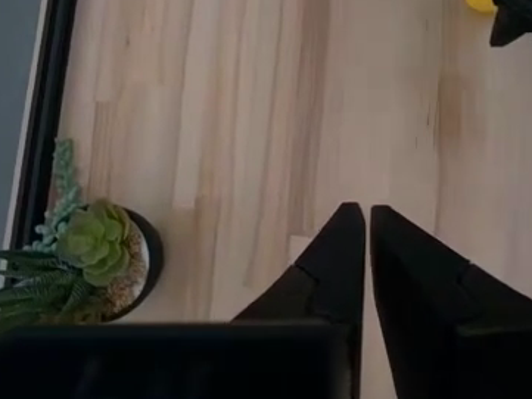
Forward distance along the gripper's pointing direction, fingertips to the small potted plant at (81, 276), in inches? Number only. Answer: 9.2
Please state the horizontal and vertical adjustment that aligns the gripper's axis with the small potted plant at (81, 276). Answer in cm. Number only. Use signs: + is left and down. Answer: (21.0, 17.8)
